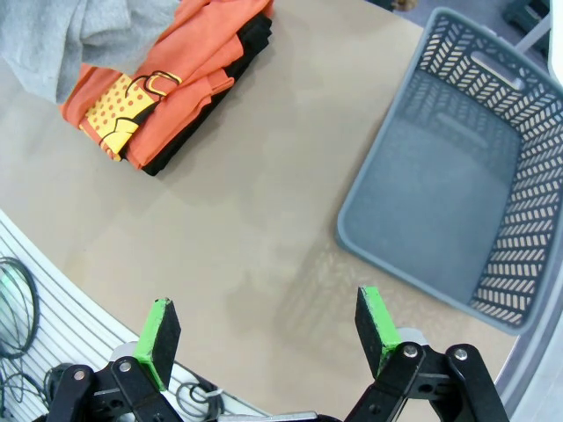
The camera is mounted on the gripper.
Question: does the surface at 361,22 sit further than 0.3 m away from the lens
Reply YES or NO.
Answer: YES

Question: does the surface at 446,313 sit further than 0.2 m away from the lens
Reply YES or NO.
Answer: YES

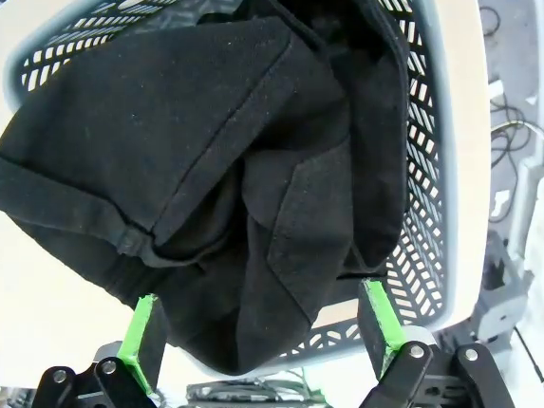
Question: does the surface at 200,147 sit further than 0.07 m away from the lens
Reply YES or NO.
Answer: YES

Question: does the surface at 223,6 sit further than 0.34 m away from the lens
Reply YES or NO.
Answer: NO

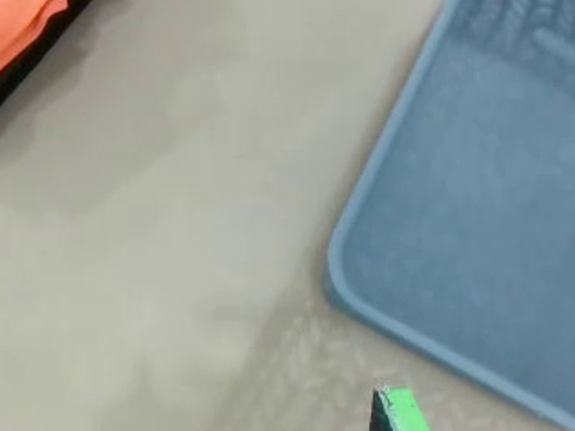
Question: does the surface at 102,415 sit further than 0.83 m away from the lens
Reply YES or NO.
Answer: NO

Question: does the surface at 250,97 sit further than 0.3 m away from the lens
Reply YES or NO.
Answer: YES

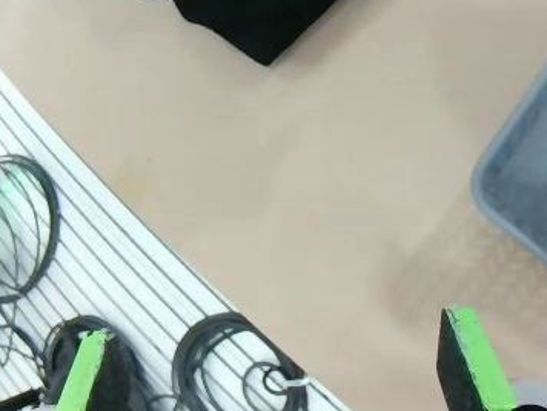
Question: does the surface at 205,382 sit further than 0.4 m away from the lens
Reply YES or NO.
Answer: YES

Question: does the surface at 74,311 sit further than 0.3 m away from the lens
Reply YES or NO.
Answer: YES

